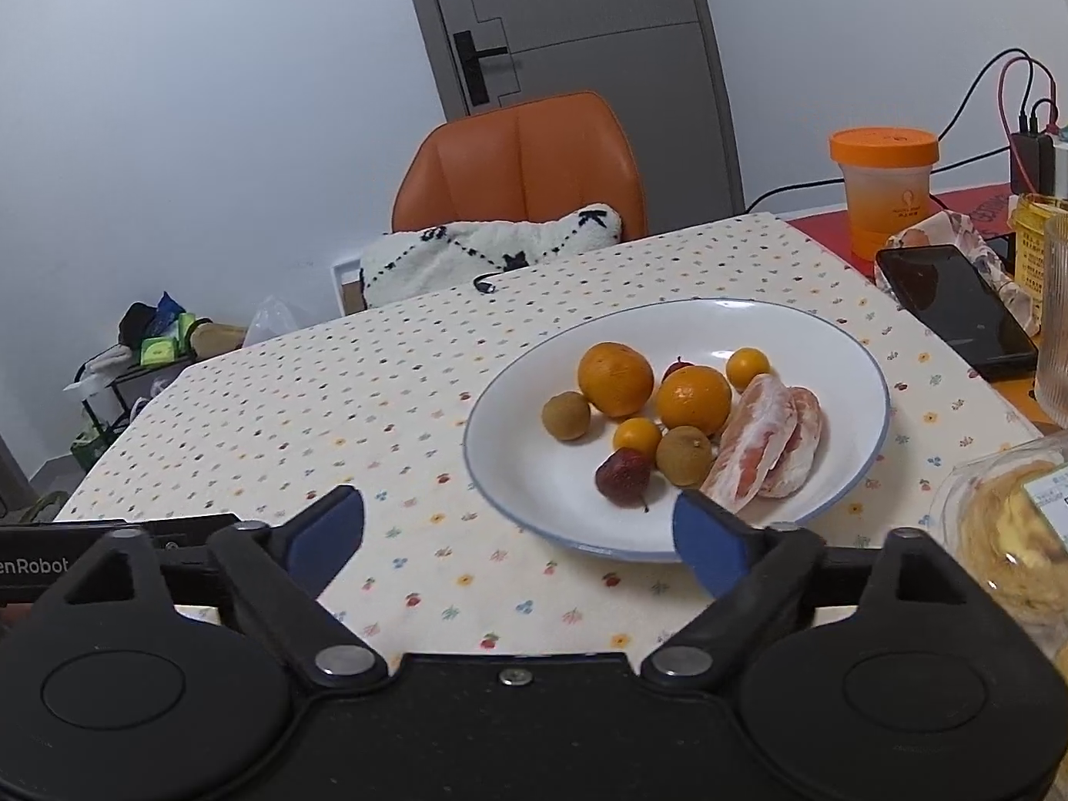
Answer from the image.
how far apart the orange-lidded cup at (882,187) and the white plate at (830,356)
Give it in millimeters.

223 millimeters

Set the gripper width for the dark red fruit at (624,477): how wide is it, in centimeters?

2.4 centimeters

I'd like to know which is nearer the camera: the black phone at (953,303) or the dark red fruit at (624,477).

the dark red fruit

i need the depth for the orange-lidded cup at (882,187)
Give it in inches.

15.1 inches

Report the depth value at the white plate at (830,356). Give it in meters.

0.269 meters

